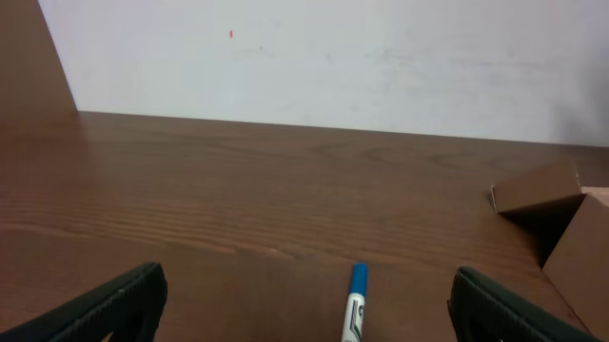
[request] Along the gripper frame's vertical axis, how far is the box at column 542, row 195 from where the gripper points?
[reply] down: 0.091 m
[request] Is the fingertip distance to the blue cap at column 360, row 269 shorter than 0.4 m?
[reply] yes
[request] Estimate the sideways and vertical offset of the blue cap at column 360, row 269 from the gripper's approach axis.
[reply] right: 0.053 m / down: 0.149 m
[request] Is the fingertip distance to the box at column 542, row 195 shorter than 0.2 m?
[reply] no
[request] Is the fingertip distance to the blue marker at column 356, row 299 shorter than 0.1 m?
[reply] no
